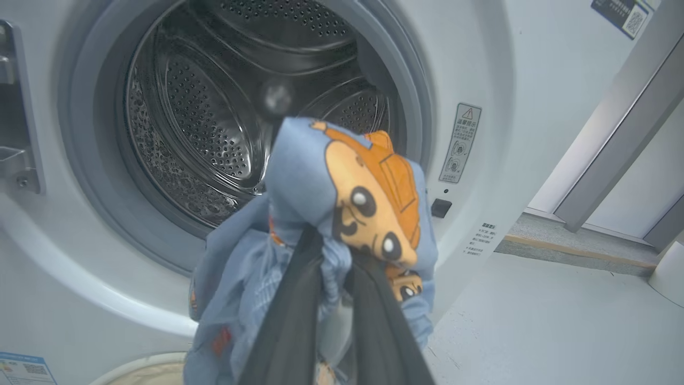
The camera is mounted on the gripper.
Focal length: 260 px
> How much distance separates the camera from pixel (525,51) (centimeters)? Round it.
22 centimeters or so.
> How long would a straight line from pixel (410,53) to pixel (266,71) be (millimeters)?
It's about 410 millimeters.
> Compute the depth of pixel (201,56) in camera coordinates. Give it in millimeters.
About 511 millimeters from the camera.
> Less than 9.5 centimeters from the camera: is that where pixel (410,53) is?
Nope.
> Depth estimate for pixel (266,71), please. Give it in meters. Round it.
Somewhere near 0.55 meters.
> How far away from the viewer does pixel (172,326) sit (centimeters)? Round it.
About 33 centimeters.
